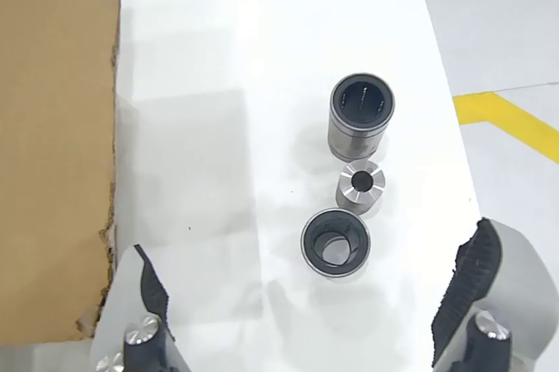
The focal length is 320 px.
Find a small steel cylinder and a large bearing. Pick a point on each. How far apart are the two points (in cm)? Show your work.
Small steel cylinder: pixel (360, 187), depth ≈ 26.0 cm
Large bearing: pixel (360, 100), depth ≈ 27.8 cm
Offset in the image plane ≈ 8.0 cm
Depth offset = 27.8 - 26.0 = 1.8 cm
Total distance = √(offset in the image plane² + depth offset²) = √(8.0² + 1.8²) = 8.2 cm
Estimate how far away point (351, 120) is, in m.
0.25
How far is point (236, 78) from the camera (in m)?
0.33
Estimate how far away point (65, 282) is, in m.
0.12
